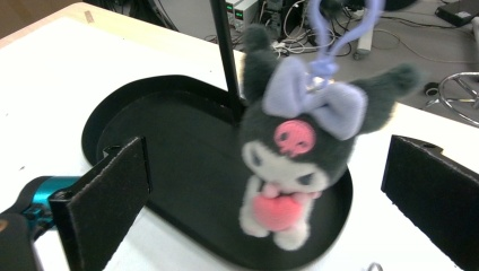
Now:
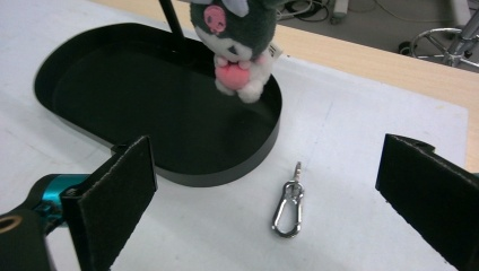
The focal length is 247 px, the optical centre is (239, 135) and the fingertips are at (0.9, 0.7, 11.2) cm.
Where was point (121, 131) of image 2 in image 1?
[167, 197]
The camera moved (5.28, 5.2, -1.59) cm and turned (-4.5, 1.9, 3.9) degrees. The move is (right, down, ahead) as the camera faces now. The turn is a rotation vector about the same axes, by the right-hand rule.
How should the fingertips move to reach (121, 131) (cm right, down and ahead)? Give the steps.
In image 1: (167, 197)
Lens distortion: small
Without the rotation = (167, 197) rotated by (4.5, -1.9, -3.9) degrees = (163, 182)
Disparity in y = 182 - 131 = 51 px
Pixels from centre = 182 - 135 = 47 px
Depth = (focal length × move down - pixels from centre × move ahead) / disparity = (247 × 5.2 - 47 × (-1.59)) / 51 = (1284.4 - (-74.73)) / 51 = 1359.13 / 51 = 26.6 cm
Right of the camera = (x - centre x) × depth / focal length = (121 - 239) × 26.6 / 247 = -12.7 cm
Down from the camera = (y - centre y) × depth / focal length = (131 - 135) × 26.6 / 247 = -0.4 cm
Offset = (right, down, depth) - fingertips = (-12.7, -0.4, 26.6) - (0.9, 0.7, 11.2) = (-13.6, -1.1, 15.4) cm
Between the fingers? no
